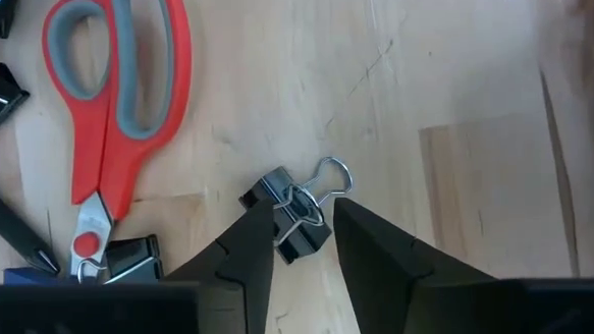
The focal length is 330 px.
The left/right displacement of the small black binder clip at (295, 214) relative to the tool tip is 0.4 cm to the left.
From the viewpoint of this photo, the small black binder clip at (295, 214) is 12.5 cm away.
